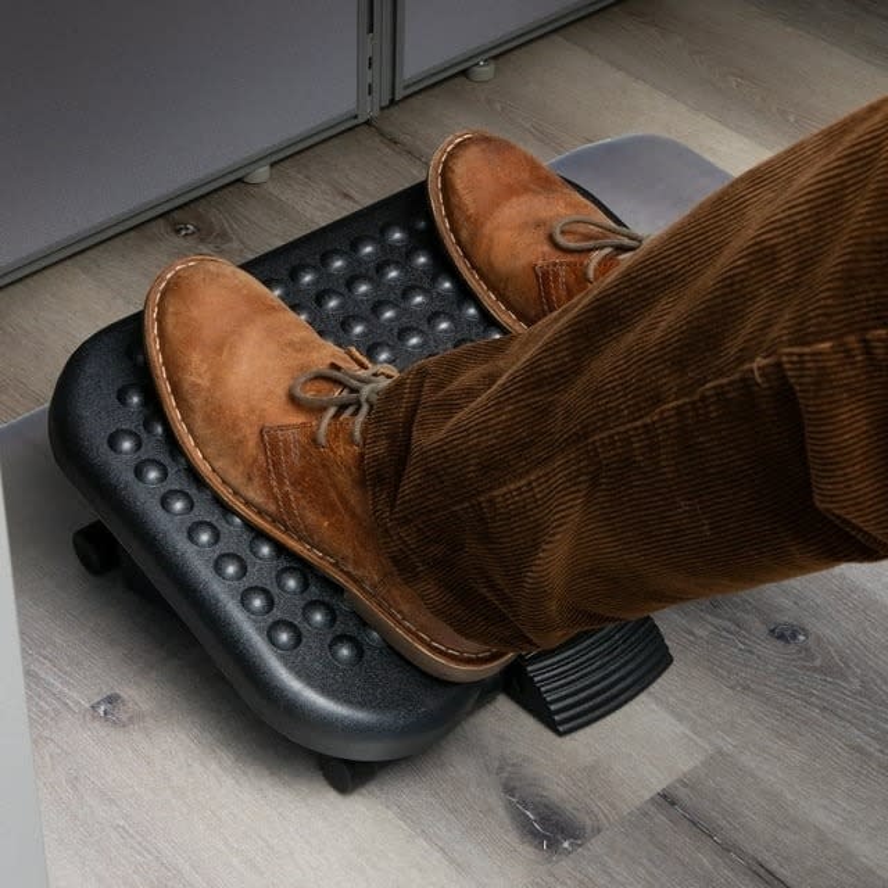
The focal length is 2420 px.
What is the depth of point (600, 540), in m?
1.124
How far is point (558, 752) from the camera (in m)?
1.346
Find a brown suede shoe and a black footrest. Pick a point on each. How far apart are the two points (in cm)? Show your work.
Brown suede shoe: pixel (286, 440), depth ≈ 128.6 cm
Black footrest: pixel (269, 583), depth ≈ 130.1 cm
Difference in the image plane ≈ 7.7 cm
Depth difference = 130.1 - 128.6 = 1.5 cm
Straight-line distance = √(difference in the image plane² + depth difference²) = √(7.7² + 1.5²) = 7.8 cm
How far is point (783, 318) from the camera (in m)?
0.994
